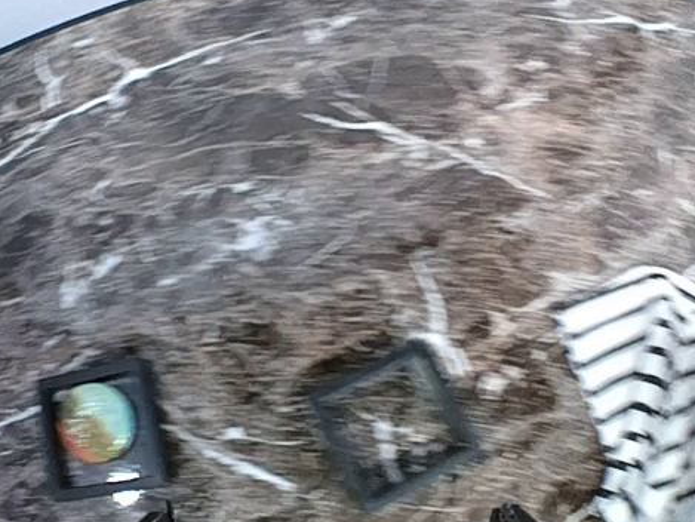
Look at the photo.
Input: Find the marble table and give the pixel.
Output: (289, 143)
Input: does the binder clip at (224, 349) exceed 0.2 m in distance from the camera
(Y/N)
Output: no binder clip in this image
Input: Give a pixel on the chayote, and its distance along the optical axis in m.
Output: chayote not found
